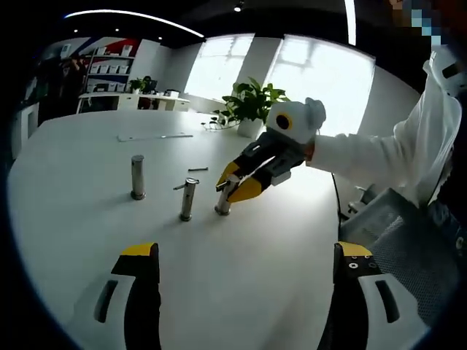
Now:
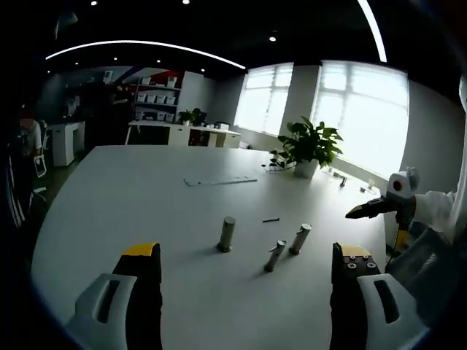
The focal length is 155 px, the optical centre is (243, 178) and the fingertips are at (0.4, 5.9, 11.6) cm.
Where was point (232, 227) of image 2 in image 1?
[140, 166]
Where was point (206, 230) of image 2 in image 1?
[124, 179]
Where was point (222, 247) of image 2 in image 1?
[134, 193]
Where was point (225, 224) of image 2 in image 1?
[132, 164]
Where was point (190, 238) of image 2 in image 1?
[107, 187]
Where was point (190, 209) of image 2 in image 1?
[114, 161]
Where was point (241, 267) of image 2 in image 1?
[154, 215]
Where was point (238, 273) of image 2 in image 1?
[148, 221]
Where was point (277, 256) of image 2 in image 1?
[189, 198]
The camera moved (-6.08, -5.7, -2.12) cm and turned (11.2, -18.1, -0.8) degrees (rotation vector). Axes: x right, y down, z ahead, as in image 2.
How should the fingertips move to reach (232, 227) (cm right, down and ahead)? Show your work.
In image 1: (140, 166)
Lens distortion: too large to triangulate
Depth by eye ≈ 23.5 cm
Right of the camera ≈ -1.7 cm
Down from the camera ≈ 7.8 cm
From the fingertips = (right, down, depth) - fingertips = (-1.7, 7.8, 23.5) - (0.4, 5.9, 11.6) = (-2.1, 1.9, 11.9) cm
Between the fingers? no
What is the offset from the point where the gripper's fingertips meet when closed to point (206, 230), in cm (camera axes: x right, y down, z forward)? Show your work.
In image 1: (124, 179)
Lens distortion: too large to triangulate
Depth by eye ≈ 29.0 cm
Right of the camera ≈ -7.4 cm
Down from the camera ≈ 10.5 cm
From the fingertips = (right, down, depth) - fingertips = (-7.4, 10.5, 29.0) - (0.4, 5.9, 11.6) = (-7.8, 4.6, 17.4) cm
Between the fingers? no
